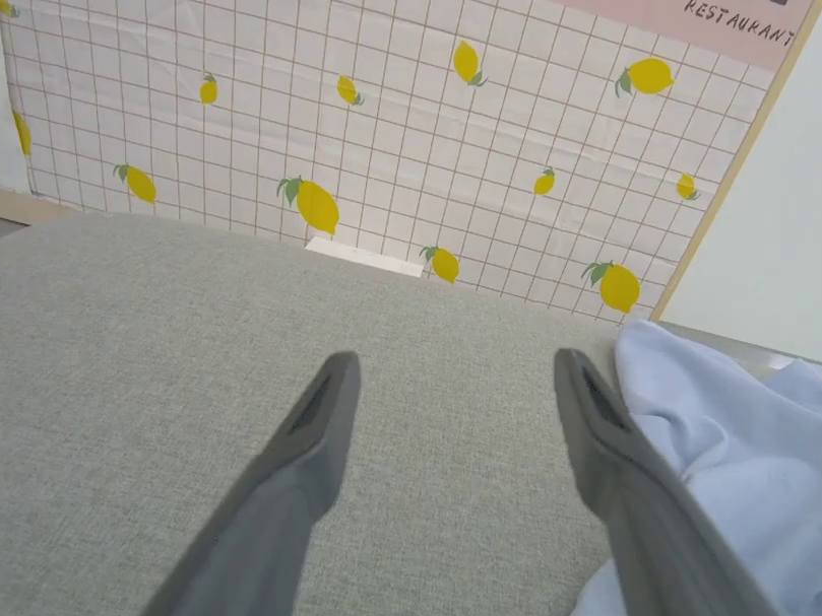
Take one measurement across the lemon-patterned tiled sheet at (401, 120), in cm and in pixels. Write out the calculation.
Real size: about 126.2 cm
Edge pixels: (4, 36), (717, 188)
Size in pixels = sqrt((717 - 4)^2 + (188 - 36)^2) = 729 px
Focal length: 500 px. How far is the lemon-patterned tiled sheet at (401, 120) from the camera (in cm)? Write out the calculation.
Distance = focal length * real size / size in pixels = 500 * 126.2 / 729 = 86.6 cm
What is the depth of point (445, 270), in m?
0.969
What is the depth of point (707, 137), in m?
0.805
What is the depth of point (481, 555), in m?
0.221
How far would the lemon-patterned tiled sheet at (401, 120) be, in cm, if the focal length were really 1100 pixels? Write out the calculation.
Distance = focal length * real size / size in pixels = 1100 * 126.2 / 729 = 190.4 cm
